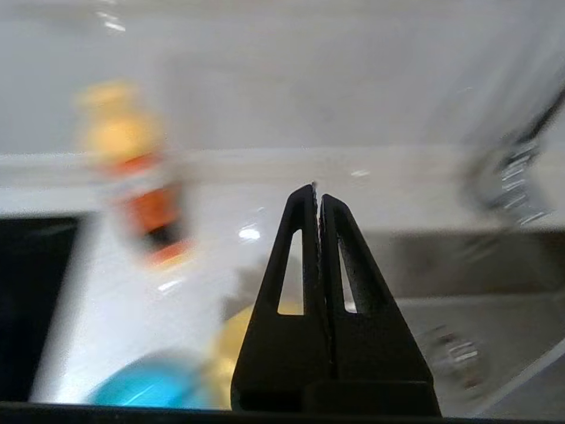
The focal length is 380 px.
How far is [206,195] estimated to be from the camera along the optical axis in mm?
511

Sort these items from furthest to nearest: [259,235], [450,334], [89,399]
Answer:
[450,334]
[259,235]
[89,399]

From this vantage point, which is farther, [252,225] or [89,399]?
[252,225]

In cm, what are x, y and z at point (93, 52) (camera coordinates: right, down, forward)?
(-19.6, -16.6, 39.4)

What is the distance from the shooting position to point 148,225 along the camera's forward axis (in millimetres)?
363

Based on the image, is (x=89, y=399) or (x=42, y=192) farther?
(x=42, y=192)

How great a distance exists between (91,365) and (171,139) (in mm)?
282

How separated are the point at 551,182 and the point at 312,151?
1.172ft

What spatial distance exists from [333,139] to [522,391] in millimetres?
491

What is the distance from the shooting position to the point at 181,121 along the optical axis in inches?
18.77

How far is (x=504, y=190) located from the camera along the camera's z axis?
1.569ft

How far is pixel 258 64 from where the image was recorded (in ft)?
1.38

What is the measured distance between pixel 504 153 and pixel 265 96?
1.008 feet

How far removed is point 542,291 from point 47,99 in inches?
32.23

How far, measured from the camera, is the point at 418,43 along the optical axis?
412mm

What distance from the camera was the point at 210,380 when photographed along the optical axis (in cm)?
33.8

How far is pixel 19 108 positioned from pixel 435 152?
0.53 metres

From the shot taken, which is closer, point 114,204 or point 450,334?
point 114,204

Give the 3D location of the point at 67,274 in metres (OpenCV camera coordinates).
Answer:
(-0.244, 0.071, 0.428)

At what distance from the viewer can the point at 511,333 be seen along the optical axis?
2.120 ft

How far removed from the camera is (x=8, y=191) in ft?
1.61

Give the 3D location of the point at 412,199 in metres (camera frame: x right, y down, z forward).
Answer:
(0.180, -0.017, 0.533)

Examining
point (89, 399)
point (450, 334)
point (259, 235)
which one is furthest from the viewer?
point (450, 334)
